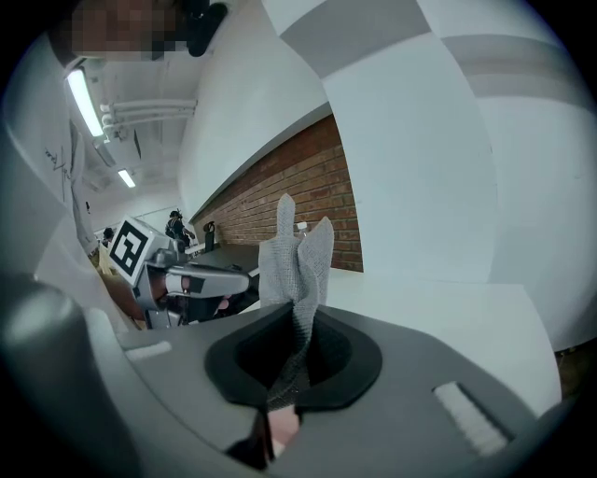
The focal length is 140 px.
Q: Compare the depth of the point at x=337, y=199 and the cloth at x=297, y=258. Which is farther?
A: The point at x=337, y=199.
Q: I need to know which of the point at x=298, y=217 and the point at x=185, y=164 is farther from the camera.
A: The point at x=185, y=164.
Q: Which sits in front relative to the camera, the point at x=421, y=270 or the point at x=418, y=150?
A: The point at x=418, y=150.
